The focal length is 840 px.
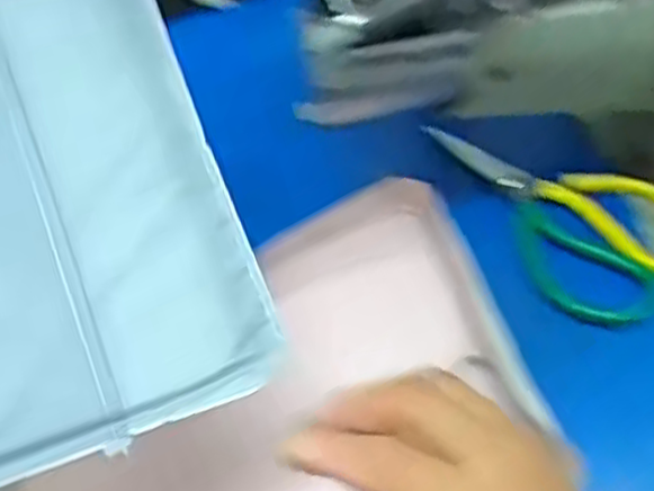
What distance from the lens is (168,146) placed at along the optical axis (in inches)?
14.98

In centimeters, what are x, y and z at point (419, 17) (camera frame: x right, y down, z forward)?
(4.7, -11.5, 42.2)

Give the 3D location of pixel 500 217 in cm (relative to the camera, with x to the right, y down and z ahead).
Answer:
(11.4, -1.8, 54.8)

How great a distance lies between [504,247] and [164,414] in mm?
276

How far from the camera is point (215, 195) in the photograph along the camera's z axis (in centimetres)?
38.0

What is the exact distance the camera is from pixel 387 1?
1.385ft

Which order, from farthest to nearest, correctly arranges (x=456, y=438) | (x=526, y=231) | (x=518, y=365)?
(x=526, y=231) > (x=518, y=365) > (x=456, y=438)

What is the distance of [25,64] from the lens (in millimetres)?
372

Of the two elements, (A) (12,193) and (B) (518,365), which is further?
(B) (518,365)

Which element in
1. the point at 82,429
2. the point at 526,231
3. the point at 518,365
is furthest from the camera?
the point at 526,231

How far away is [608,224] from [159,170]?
0.983 ft

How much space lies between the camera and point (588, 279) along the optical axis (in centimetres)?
51.1

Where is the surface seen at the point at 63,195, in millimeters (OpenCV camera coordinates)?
(-110, -21, 355)

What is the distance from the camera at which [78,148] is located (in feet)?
1.199

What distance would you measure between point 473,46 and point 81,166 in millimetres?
209

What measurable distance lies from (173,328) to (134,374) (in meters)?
0.025

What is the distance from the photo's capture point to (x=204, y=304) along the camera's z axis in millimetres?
358

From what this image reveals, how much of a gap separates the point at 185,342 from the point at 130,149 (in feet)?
0.299

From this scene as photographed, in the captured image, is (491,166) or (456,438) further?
(491,166)

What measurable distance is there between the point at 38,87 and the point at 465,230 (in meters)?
0.289

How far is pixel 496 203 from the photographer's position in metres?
0.554

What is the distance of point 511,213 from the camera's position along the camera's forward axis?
0.548 m

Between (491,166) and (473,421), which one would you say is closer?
(473,421)
